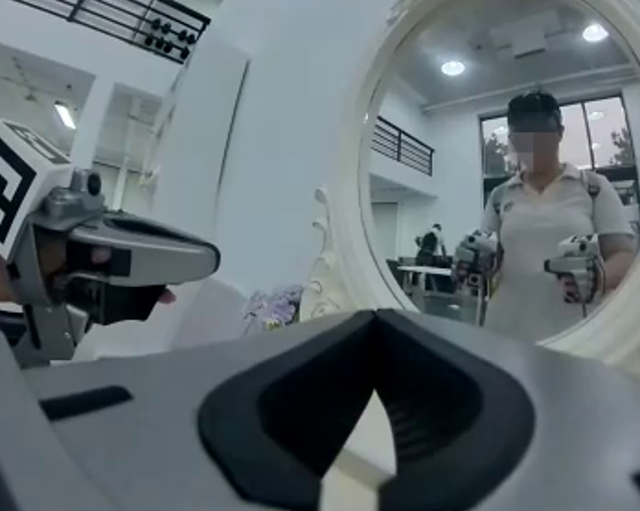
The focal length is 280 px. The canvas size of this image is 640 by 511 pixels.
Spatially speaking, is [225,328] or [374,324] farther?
[225,328]

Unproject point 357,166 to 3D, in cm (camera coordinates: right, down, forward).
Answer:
(6.8, -16.4, 49.6)

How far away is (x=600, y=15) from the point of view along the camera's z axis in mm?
154

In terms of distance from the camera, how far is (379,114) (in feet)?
1.58

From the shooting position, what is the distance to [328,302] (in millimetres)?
482

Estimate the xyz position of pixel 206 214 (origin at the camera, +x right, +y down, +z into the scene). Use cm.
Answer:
(-47.1, -15.5, 113.9)

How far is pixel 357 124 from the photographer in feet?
1.60

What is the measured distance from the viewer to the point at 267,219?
2.603ft

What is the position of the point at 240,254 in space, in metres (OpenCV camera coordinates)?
(-0.257, 0.002, 0.914)

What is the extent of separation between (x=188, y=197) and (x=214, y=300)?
0.44 meters

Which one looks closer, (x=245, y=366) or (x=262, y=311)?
(x=245, y=366)

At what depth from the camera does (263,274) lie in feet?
2.55

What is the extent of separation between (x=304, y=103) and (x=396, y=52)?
0.34m

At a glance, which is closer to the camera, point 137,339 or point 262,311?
point 262,311

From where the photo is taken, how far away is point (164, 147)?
99.3 cm

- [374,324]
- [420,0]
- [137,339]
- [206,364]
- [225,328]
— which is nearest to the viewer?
[206,364]

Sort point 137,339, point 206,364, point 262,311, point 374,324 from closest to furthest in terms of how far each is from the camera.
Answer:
point 206,364
point 374,324
point 262,311
point 137,339

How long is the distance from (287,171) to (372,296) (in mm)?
452

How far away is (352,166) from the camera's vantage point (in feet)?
1.62

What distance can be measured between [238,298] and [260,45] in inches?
42.62

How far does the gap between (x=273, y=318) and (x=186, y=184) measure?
77.0cm

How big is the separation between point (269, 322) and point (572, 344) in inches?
19.63

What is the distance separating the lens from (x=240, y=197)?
3.173 feet
